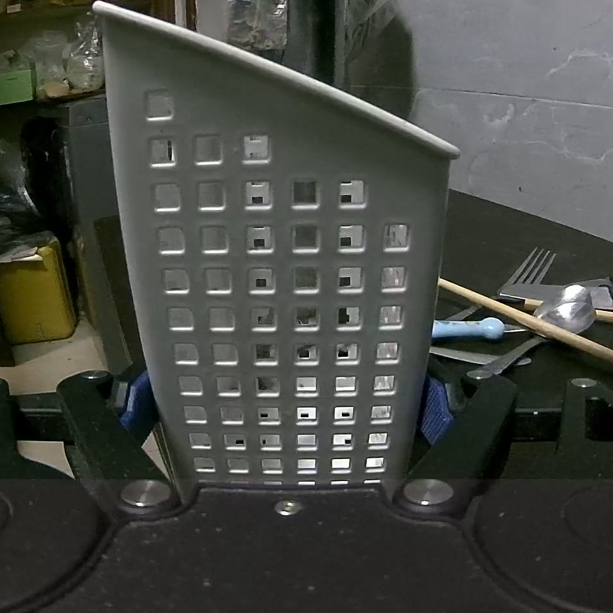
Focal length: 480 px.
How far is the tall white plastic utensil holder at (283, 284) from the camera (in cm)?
9.7
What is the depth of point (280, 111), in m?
0.083
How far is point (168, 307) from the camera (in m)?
0.098
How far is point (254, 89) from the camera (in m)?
0.081
